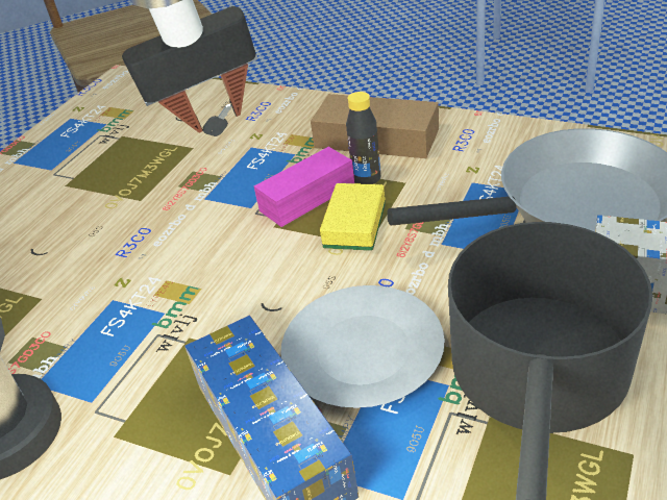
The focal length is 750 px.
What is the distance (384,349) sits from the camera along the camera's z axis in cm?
85.0

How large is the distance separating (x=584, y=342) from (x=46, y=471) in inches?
23.10

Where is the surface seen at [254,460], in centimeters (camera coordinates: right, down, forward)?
(-7.0, 18.9, 67.7)

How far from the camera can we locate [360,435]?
0.77 m

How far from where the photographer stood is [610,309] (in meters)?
0.82

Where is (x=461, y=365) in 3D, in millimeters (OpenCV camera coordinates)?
(132, 119, 771)

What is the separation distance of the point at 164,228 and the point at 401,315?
39.1cm

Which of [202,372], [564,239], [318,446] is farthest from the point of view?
[564,239]

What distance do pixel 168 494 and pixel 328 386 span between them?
0.19 meters

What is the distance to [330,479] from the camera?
0.67 metres

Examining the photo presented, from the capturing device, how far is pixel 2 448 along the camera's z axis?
769 mm

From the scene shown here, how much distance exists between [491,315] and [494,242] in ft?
0.32

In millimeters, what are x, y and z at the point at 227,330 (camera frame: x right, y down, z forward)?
(-112, 86, 806)

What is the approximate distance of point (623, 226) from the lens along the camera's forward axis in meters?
0.84

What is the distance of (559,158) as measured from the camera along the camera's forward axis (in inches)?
42.60

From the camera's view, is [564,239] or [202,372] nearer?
[202,372]

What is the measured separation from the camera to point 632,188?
1.02 m

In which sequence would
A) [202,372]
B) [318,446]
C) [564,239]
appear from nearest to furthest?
[318,446] < [202,372] < [564,239]

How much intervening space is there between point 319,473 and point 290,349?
214mm

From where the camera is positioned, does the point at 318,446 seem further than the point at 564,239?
No

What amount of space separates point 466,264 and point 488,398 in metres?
0.15

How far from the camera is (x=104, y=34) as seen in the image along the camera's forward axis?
7.172 ft
